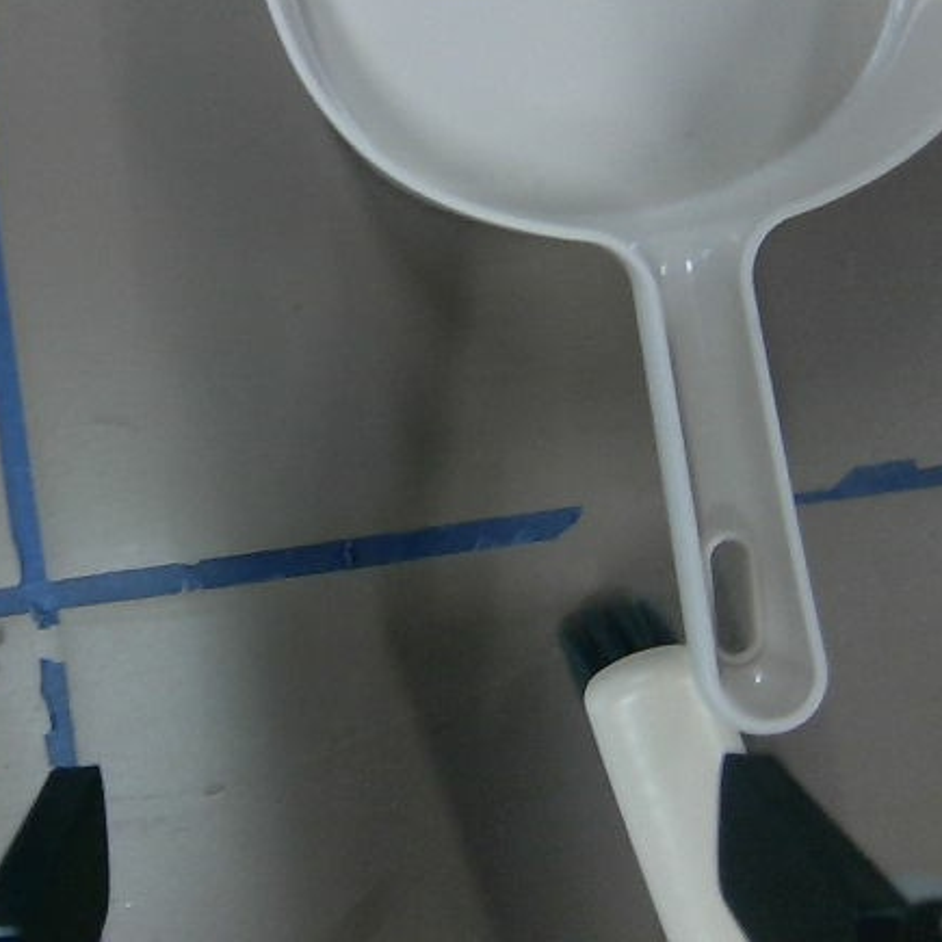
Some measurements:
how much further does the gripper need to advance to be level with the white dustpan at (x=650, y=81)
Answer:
0.185 meters more.
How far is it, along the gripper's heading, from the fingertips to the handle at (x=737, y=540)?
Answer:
That'd be 0.103 meters.
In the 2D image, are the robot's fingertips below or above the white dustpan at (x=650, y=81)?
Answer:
In the 2D image, the robot's fingertips are below the white dustpan at (x=650, y=81).
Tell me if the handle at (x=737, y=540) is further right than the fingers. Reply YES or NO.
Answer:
YES.
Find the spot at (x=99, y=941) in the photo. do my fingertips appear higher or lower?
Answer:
The fingertips are higher in the photo.
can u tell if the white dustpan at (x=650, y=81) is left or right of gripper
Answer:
Pretty sure it's right.
